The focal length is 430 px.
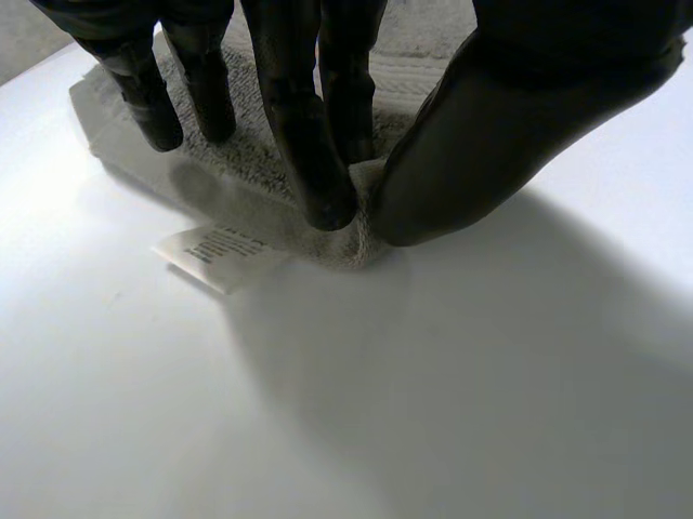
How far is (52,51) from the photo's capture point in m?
0.63

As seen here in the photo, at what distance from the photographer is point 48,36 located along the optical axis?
61.9 cm

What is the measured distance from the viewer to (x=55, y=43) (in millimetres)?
627

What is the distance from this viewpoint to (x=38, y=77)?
556 millimetres

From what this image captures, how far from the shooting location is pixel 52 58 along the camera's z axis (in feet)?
2.00

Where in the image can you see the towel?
(244, 162)

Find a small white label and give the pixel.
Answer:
[213,250]
